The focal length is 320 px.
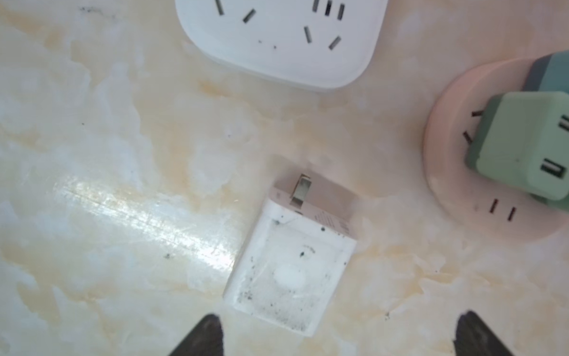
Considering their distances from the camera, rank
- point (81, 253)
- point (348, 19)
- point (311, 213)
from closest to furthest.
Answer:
point (348, 19), point (311, 213), point (81, 253)

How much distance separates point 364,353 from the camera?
0.215m

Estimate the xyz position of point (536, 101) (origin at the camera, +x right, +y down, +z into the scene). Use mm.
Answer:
(109, -30, 120)

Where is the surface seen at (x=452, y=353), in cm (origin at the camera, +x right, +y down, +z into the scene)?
(11.8, 11.4, 21.5)

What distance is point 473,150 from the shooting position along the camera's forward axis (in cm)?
15.5

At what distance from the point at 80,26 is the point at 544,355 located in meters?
0.356

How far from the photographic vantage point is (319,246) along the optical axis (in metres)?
0.168

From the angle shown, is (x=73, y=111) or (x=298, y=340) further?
(x=298, y=340)

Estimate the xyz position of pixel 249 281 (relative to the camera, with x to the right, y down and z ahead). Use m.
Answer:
(-0.016, 0.048, 0.172)

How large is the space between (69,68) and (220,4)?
9.1cm

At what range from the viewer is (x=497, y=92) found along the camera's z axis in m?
0.154

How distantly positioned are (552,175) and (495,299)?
12.4 centimetres

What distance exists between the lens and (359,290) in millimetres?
207

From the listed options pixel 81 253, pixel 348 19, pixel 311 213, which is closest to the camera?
pixel 348 19

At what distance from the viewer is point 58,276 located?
0.206 metres

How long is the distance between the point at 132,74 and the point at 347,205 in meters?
0.139

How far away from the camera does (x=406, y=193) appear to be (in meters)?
0.195

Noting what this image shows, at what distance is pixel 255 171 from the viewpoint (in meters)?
0.194

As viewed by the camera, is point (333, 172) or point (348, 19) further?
point (333, 172)

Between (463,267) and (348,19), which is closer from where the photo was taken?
(348,19)

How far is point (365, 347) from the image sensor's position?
21.4cm

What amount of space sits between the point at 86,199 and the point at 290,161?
0.112 meters

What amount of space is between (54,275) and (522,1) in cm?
31.4
